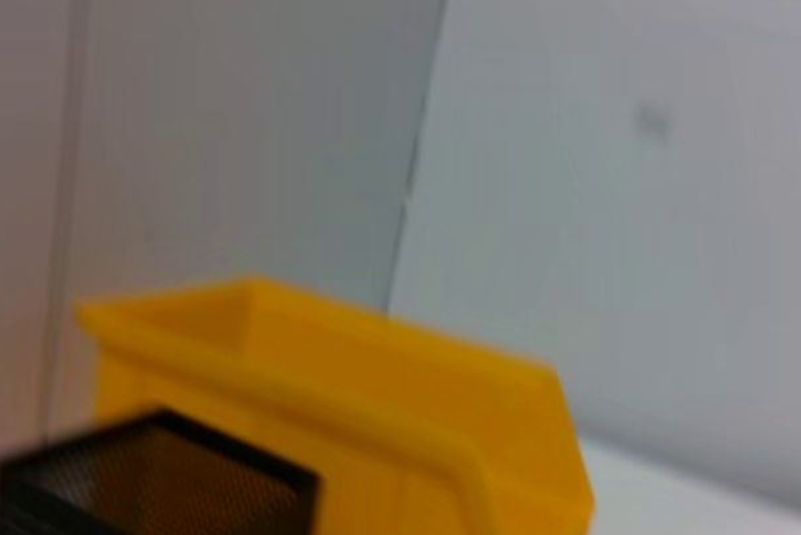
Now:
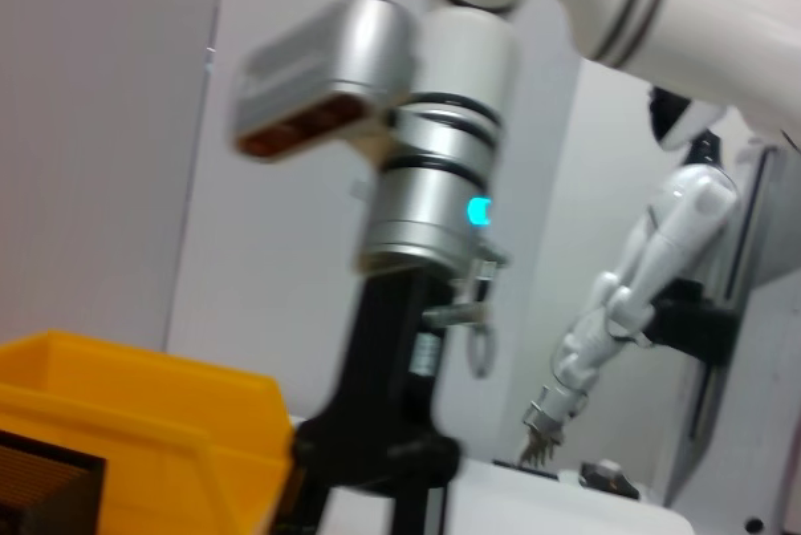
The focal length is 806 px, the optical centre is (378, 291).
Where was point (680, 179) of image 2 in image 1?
out of view
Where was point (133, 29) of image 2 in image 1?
out of view
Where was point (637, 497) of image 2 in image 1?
out of view
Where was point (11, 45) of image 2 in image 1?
out of view
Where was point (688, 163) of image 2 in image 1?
out of view
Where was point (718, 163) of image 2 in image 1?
out of view
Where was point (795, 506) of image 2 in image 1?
out of view
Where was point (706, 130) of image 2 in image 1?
out of view
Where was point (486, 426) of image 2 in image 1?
out of view
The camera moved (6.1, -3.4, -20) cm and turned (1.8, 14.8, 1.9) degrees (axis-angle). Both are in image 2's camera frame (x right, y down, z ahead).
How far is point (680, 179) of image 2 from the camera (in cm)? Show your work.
Same point in image 1: out of view, so can't triangulate
Estimated depth ≈ 194.4 cm
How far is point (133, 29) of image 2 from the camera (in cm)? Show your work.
Same point in image 1: out of view, so can't triangulate
Estimated depth ≈ 73.9 cm
